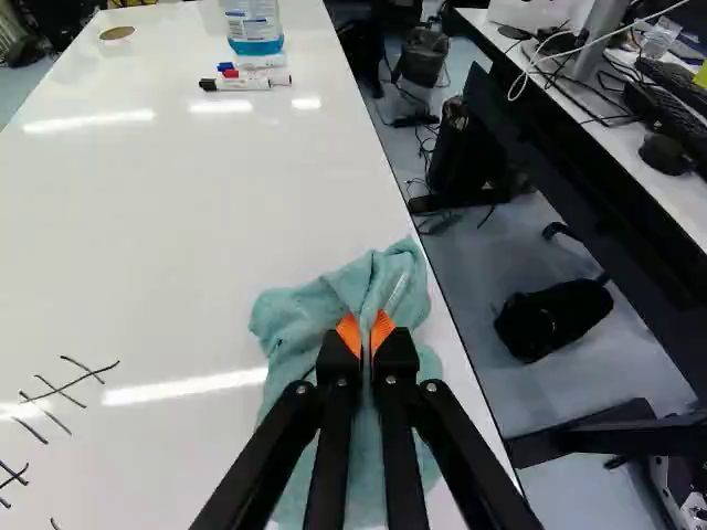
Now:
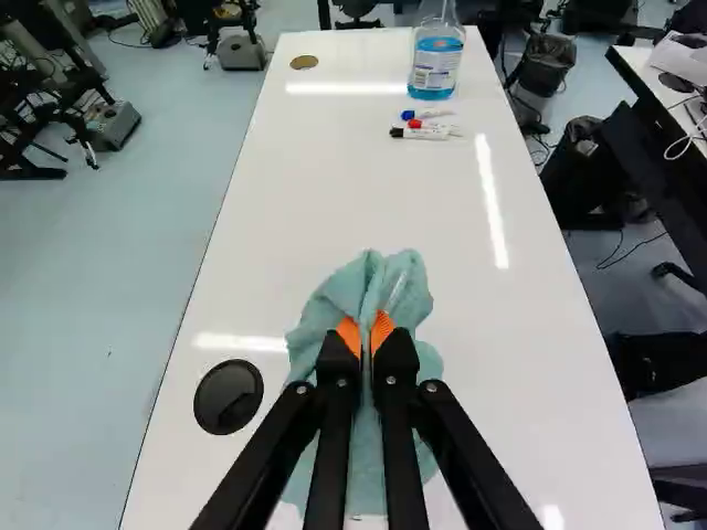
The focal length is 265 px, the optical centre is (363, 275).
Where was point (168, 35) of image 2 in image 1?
[27, 52]
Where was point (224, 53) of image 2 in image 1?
hidden
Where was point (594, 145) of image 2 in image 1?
[466, 119]
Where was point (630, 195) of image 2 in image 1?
[512, 168]
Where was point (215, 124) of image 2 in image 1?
hidden
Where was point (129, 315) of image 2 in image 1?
out of view
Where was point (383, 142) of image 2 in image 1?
[192, 96]
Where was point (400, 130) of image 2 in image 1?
[211, 81]
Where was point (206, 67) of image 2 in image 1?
hidden
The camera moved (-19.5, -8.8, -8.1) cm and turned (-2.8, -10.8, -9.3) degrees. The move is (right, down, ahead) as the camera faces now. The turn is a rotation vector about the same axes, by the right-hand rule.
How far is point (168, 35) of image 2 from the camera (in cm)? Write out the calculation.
Match in image 1: (27, 52)
Lens distortion: too large to triangulate
Depth ≈ 251.7 cm
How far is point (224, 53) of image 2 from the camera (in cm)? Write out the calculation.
Match in image 1: hidden, so can't triangulate
Depth ≈ 203.4 cm
